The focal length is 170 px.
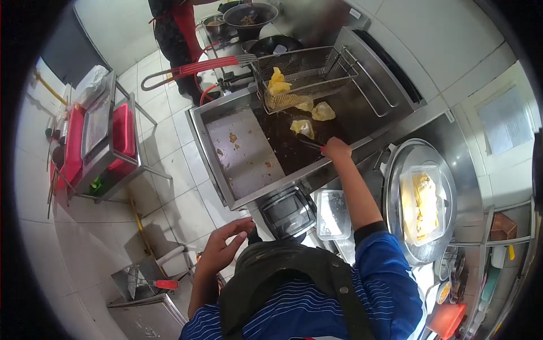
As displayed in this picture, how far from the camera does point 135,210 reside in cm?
120.4

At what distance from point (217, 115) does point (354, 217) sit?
25.27 inches

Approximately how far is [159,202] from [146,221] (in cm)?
26.1

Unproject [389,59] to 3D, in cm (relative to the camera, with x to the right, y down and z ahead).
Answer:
(38.6, -39.8, 42.9)

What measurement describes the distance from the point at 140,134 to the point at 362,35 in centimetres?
211.8

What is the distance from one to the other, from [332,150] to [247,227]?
0.303m

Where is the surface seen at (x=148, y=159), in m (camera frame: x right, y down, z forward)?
(-1.412, -0.137, 1.450)

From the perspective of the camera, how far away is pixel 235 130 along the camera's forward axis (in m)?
0.661

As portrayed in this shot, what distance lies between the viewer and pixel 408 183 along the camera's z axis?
413 mm

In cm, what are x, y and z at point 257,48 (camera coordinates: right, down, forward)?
(-13.2, -67.8, 77.1)

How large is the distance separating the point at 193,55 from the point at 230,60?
0.950 m

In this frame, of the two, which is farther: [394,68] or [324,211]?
[324,211]

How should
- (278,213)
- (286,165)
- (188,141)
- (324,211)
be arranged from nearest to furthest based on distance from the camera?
(286,165)
(324,211)
(278,213)
(188,141)

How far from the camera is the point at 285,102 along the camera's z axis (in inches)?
20.92

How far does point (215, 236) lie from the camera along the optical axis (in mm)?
287

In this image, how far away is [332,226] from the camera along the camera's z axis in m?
0.841

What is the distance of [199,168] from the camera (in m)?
1.437

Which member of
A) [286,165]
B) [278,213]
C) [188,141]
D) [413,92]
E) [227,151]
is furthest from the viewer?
[188,141]

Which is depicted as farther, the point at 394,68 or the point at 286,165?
the point at 286,165

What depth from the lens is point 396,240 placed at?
28.4cm

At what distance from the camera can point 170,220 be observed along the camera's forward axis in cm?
132.2

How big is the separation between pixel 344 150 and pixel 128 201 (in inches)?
71.79
